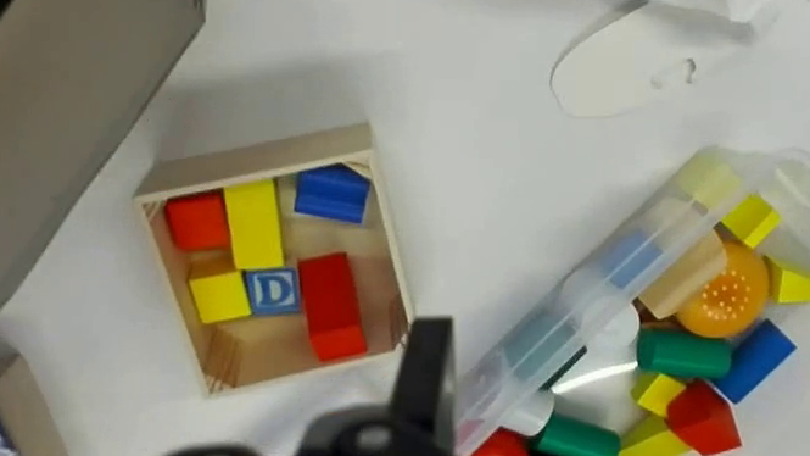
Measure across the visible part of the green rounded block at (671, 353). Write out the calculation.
Actual span ≈ 6.7 cm
Endpoints: (637, 348), (731, 362)
Span in pixels = √((731 − 637)² + (362 − 348)²) = 95 px
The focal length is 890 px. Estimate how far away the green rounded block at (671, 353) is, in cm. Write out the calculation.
Distance = focal length × actual span / span in pixels = 890 × 6.7 / 95 = 62.8 cm
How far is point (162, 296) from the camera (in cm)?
57.0
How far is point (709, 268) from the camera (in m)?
0.596
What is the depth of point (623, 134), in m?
0.587
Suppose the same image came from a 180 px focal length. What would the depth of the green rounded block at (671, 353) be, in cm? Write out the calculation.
Distance = focal length × actual span / span in pixels = 180 × 6.7 / 95 = 12.7 cm
